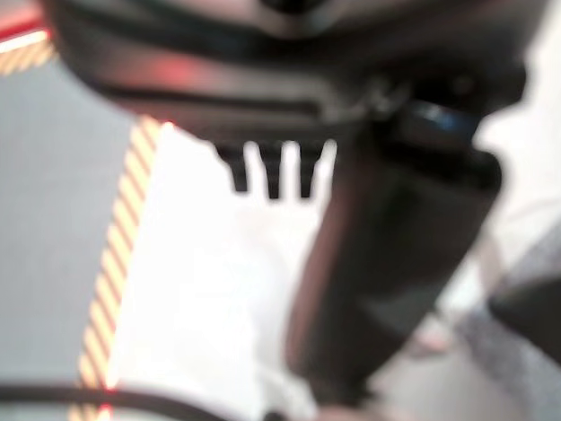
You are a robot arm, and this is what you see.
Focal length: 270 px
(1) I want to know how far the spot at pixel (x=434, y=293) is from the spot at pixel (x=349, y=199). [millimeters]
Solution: 46
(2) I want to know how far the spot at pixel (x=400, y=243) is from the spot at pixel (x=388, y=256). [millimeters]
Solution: 5
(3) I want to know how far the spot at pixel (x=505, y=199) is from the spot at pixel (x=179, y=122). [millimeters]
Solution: 474
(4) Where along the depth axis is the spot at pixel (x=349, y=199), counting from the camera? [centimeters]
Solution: 7.1
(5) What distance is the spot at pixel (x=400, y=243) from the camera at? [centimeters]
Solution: 6.3
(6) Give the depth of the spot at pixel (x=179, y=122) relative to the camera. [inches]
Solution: 2.5
